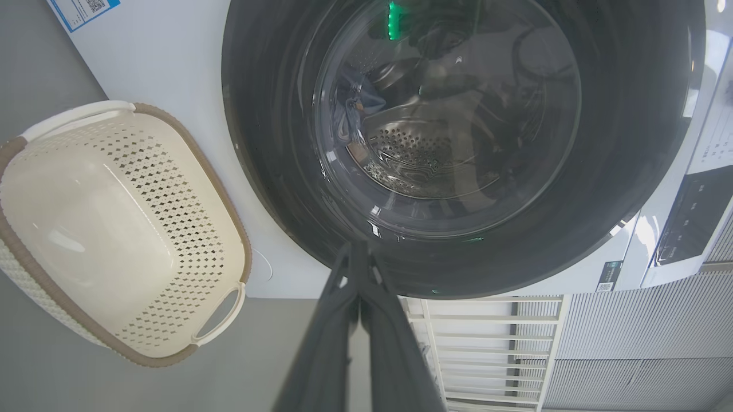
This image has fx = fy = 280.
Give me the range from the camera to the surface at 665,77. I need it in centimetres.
About 21.8 cm.

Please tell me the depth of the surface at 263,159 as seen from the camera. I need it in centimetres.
Looks like 33.5 cm.

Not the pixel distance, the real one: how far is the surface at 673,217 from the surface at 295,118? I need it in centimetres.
Just about 46.9 cm.

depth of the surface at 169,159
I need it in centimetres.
It's roughly 38.1 cm from the lens.

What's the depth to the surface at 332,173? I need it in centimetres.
That's 38.4 cm.

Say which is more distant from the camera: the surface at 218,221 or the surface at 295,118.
I'd go with the surface at 218,221.

